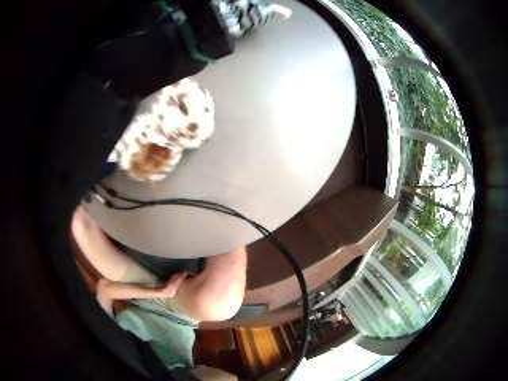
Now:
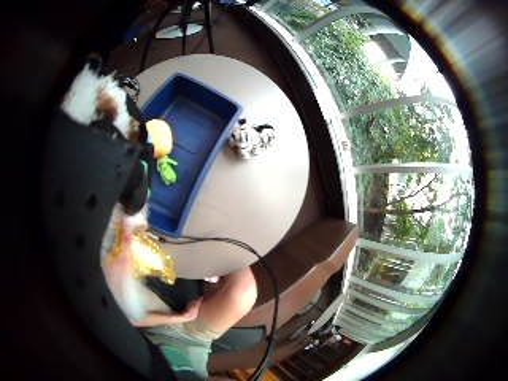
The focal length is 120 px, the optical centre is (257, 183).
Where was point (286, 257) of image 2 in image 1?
[304, 229]
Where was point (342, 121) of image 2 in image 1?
[384, 66]
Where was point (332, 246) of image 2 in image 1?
[365, 225]
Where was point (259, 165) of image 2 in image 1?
[247, 63]
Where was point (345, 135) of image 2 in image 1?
[390, 83]
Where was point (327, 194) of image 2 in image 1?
[366, 154]
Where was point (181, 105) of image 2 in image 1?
out of view
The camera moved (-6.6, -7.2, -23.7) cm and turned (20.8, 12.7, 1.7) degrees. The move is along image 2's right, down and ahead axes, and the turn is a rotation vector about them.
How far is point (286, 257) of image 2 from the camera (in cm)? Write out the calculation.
In image 1: (304, 229)
Lens distortion: too large to triangulate
Estimated depth ~ 78.7 cm
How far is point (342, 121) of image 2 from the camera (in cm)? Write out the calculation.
In image 1: (384, 66)
Lens distortion: too large to triangulate
Estimated depth ~ 99.9 cm
